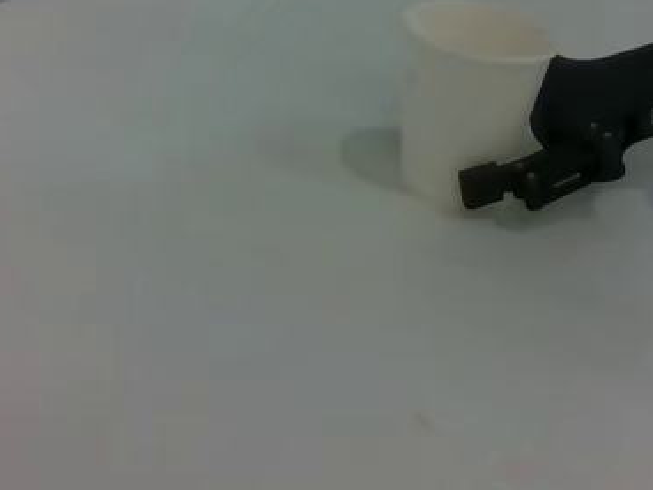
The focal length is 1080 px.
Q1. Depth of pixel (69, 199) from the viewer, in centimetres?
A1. 47.5 cm or so.

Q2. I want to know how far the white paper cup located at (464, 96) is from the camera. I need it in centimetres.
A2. I'd say 47.3 cm.

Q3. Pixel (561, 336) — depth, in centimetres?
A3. Depth: 43.1 cm.

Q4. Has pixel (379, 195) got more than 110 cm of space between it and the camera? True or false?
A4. false

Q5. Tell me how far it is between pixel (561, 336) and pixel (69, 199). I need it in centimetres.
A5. Estimated: 21.8 cm.

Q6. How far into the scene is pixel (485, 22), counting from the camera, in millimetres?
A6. About 500 mm.

